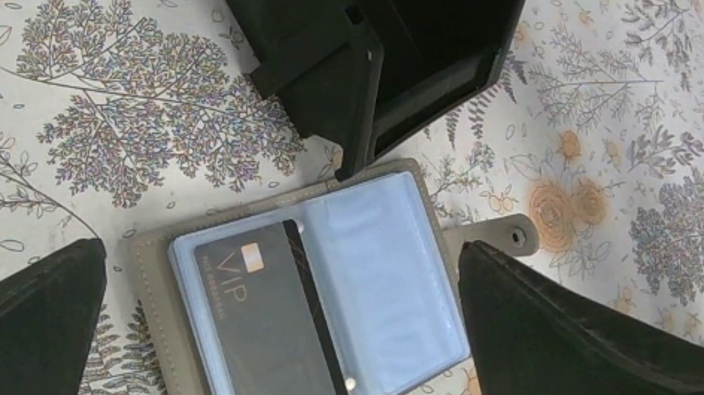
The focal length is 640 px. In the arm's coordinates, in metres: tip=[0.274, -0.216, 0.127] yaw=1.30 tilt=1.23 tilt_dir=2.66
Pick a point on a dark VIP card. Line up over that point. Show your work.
Dark VIP card: at (255, 270)
Where the gripper would land: (142, 298)
Error right in the image ≈ 0.045 m
Error up in the image ≈ 0.014 m
Image right, in the arm's axes = (cos(yaw), sin(yaw)) = (cos(1.30), sin(1.30)) = (0.267, 0.964)
Image up, in the arm's axes = (-sin(yaw), cos(yaw)) = (-0.964, 0.267)
Move = error right · image right + error up · image up = 0.045 · (0.267, 0.964) + 0.014 · (-0.964, 0.267) = (-0.001, 0.047) m
Goal = tip + move = (0.274, -0.216) + (-0.001, 0.047) = (0.273, -0.169) m
Length of the move = √((-0.001)² + 0.047²) = 0.047 m
Lined up to begin with (within 0.02 m)? 0.047 ≥ 0.02, so no
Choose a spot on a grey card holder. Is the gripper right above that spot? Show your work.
Grey card holder: at (510, 233)
Where the gripper would land: (142, 298)
Error right in the image ≈ 0.176 m
Error up in the image ≈ 0.039 m
Image right, in the arm's axes = (cos(yaw), sin(yaw)) = (cos(1.30), sin(1.30)) = (0.267, 0.964)
Image up, in the arm's axes = (-sin(yaw), cos(yaw)) = (-0.964, 0.267)
Move = error right · image right + error up · image up = 0.176 · (0.267, 0.964) + 0.039 · (-0.964, 0.267) = (0.009, 0.180) m
Goal = tip + move = (0.274, -0.216) + (0.009, 0.180) = (0.283, -0.036) m
Length of the move = √(0.009² + 0.180²) = 0.180 m
Lined up (within 0.02 m)? 0.180 ≥ 0.02, so no
